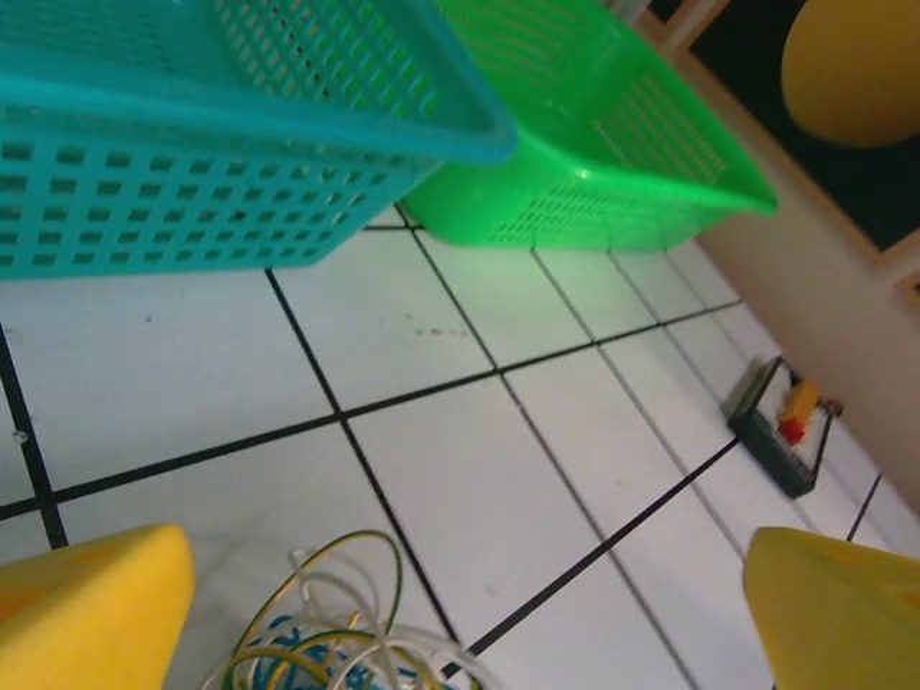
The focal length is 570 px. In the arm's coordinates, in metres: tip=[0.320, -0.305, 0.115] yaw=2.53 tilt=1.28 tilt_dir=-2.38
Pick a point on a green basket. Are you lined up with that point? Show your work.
Green basket: at (611, 187)
Where the gripper would land if lowered vertically: (278, 675)
Error right in the picture ≈ 0.097 m
Error up in the picture ≈ 0.216 m
Picture right, in the arm's axes = (cos(yaw), sin(yaw)) = (cos(2.53), sin(2.53)) = (-0.819, 0.574)
Picture up, in the arm's axes = (-sin(yaw), cos(yaw)) = (-0.574, -0.819)
Move = error right · picture right + error up · picture up = 0.097 · (-0.819, 0.574) + 0.216 · (-0.574, -0.819) = (-0.203, -0.121) m
New position = tip + move = (0.320, -0.305) + (-0.203, -0.121) = (0.117, -0.426) m
Distance to move = √((-0.203)² + (-0.121)²) = 0.236 m
Lined up (within 0.02 m)? 0.236 ≥ 0.02, so no
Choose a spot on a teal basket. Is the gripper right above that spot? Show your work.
Teal basket: at (180, 180)
Where the gripper would land if lowered vertically: (278, 675)
Error right in the picture ≈ -0.072 m
Error up in the picture ≈ 0.105 m
Picture right, in the arm's axes = (cos(yaw), sin(yaw)) = (cos(2.53), sin(2.53)) = (-0.819, 0.574)
Picture up, in the arm's axes = (-sin(yaw), cos(yaw)) = (-0.574, -0.819)
Move = error right · picture right + error up · picture up = -0.072 · (-0.819, 0.574) + 0.105 · (-0.574, -0.819) = (-0.001, -0.127) m
New position = tip + move = (0.320, -0.305) + (-0.001, -0.127) = (0.319, -0.432) m
Distance to move = √((-0.001)² + (-0.127)²) = 0.127 m
Lined up (within 0.02 m)? 0.127 ≥ 0.02, so no
